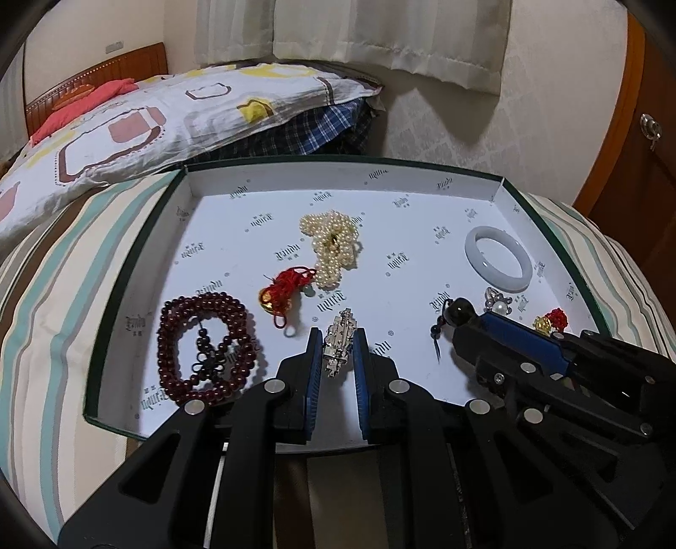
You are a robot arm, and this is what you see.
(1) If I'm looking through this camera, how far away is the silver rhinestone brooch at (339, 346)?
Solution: 12.8cm
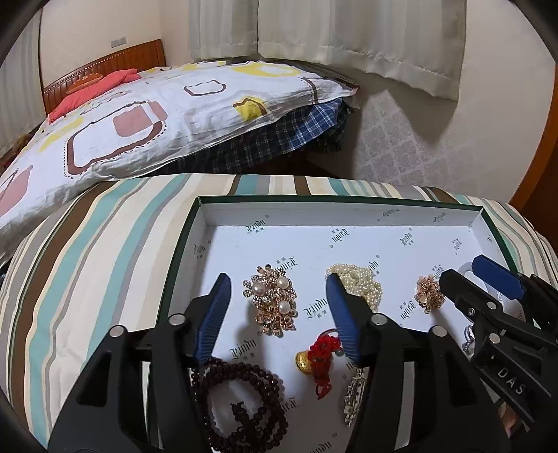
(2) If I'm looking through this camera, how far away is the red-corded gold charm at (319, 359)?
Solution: 11.0cm
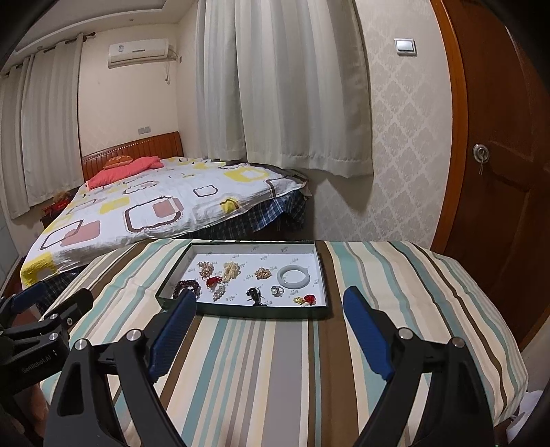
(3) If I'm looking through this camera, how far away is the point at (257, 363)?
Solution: 27.9cm
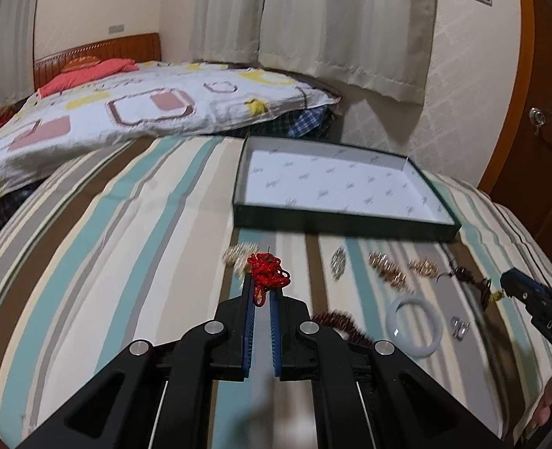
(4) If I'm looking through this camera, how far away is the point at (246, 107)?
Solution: 71.4cm
